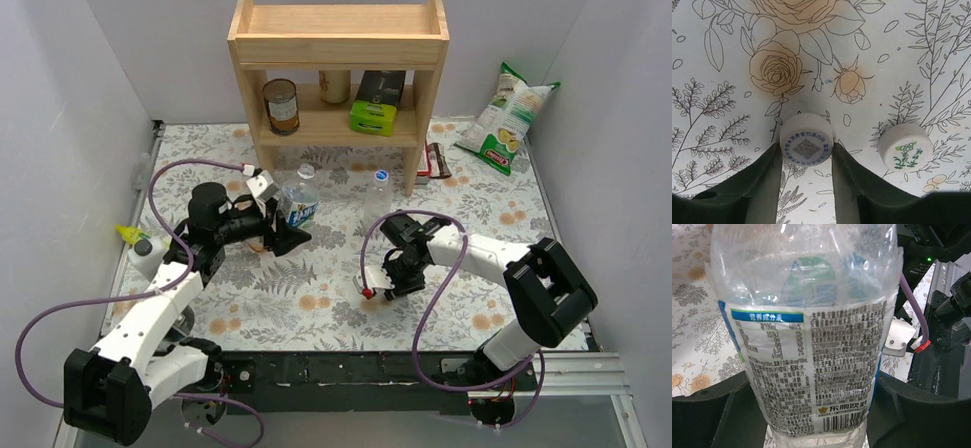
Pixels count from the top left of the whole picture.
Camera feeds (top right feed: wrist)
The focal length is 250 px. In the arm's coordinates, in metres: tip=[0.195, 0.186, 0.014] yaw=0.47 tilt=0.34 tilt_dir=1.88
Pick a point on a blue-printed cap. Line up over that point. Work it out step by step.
Blue-printed cap: at (806, 144)
Going straight down, the gripper lands at: (806, 148)
Offset right in the picture ≈ -0.001 m
Offset up in the picture ≈ 0.009 m
Picture right, in the arm's axes = (cos(yaw), sin(yaw)) = (cos(0.47), sin(0.47)) = (0.892, 0.453)
Picture up, in the arm's axes = (-sin(yaw), cos(yaw)) = (-0.453, 0.892)
Move = offset right · picture right + offset up · picture up = -0.001 · (0.892, 0.453) + 0.009 · (-0.453, 0.892) = (-0.005, 0.008) m
New position = tip + move = (0.195, 0.186) + (-0.005, 0.008) = (0.190, 0.194) m
Distance to move = √((-0.005)² + 0.008²) = 0.009 m
Lined up already (within 0.02 m)? 0.009 < 0.02, so yes
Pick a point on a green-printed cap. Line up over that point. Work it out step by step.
Green-printed cap: at (904, 146)
Going straight down, the gripper lands at: (806, 148)
Offset right in the picture ≈ 0.055 m
Offset up in the picture ≈ 0.006 m
Picture right, in the arm's axes = (cos(yaw), sin(yaw)) = (cos(0.47), sin(0.47)) = (0.892, 0.453)
Picture up, in the arm's axes = (-sin(yaw), cos(yaw)) = (-0.453, 0.892)
Move = offset right · picture right + offset up · picture up = 0.055 · (0.892, 0.453) + 0.006 · (-0.453, 0.892) = (0.046, 0.030) m
New position = tip + move = (0.195, 0.186) + (0.046, 0.030) = (0.241, 0.216) m
Distance to move = √(0.046² + 0.030²) = 0.055 m
Lined up already (within 0.02 m)? 0.055 ≥ 0.02, so no
